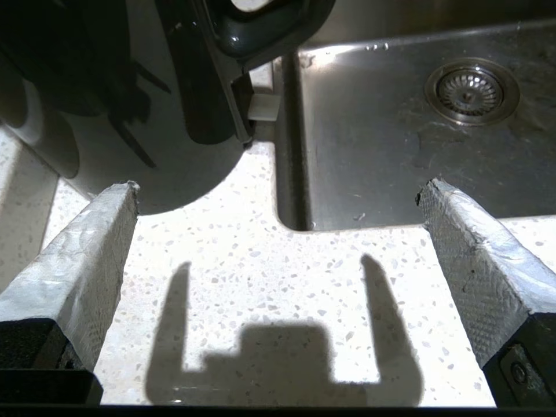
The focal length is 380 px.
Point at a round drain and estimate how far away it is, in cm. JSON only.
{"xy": [473, 93], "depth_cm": 51.0}
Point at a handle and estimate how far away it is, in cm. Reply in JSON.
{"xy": [259, 33], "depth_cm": 17.3}
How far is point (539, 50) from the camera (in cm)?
51.4
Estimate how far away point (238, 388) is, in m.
0.20
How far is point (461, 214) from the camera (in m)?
0.10
